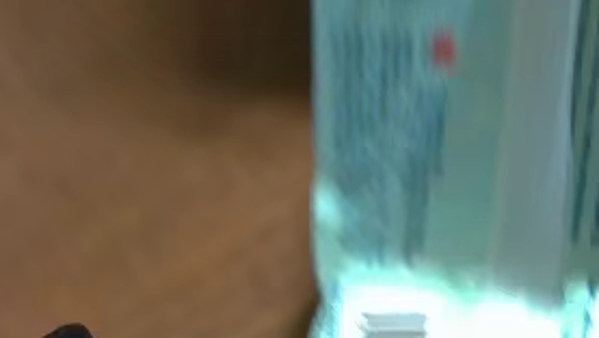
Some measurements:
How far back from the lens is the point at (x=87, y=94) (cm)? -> 17.0
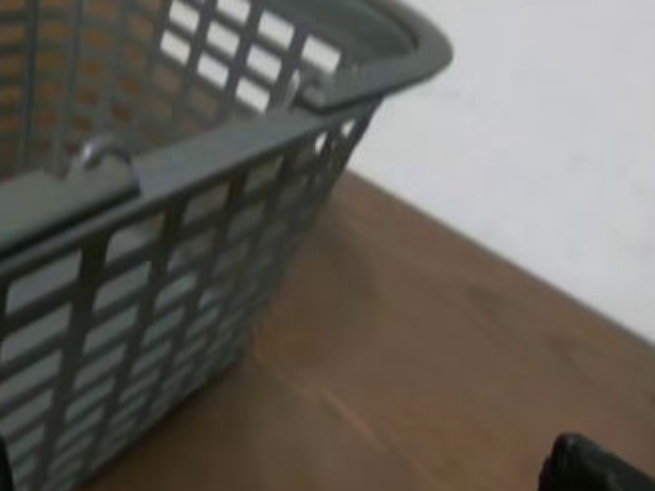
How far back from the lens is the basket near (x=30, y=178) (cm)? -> 13.8
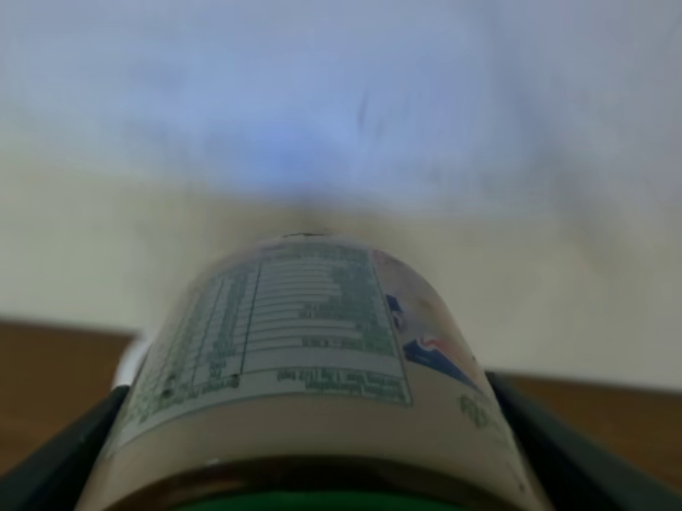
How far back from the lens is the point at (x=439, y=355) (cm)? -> 8.1
